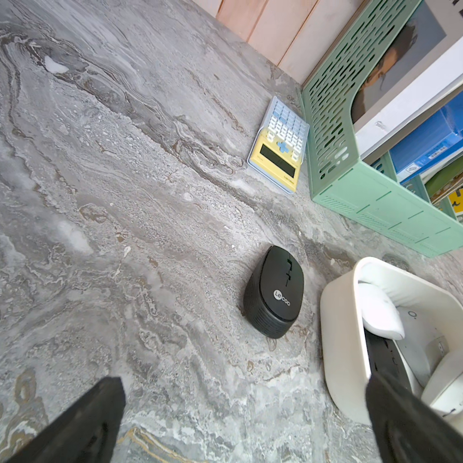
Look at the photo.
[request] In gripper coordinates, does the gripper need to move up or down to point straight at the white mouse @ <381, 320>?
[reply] Down.
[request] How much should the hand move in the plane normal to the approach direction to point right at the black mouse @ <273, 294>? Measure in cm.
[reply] Right by 2.7 cm, down by 6.9 cm.
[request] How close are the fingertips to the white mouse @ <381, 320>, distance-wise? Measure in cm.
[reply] 24.4 cm.
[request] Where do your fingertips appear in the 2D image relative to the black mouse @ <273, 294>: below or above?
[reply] Below.
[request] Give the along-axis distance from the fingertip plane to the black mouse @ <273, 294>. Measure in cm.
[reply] 13.4 cm.
